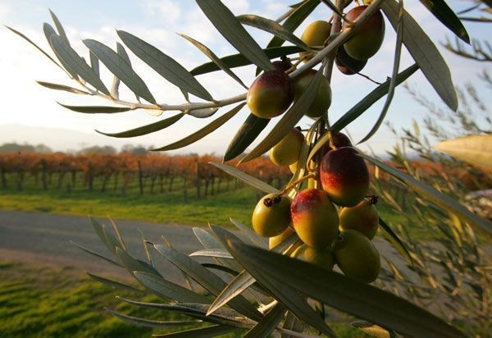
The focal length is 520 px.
Question: Need to know the nearer one: the olive cluster or the narrow leaf seen at (200, 313).
Answer: olive cluster

Question: Guess the length of the olive cluster. (Unit: centimetres) A rough figure will do. Number only.
Answer: 9

Question: Which object is longer along its longest side, the green olive seen at (357, 256) or the narrow leaf seen at (200, 313)?
Answer: narrow leaf

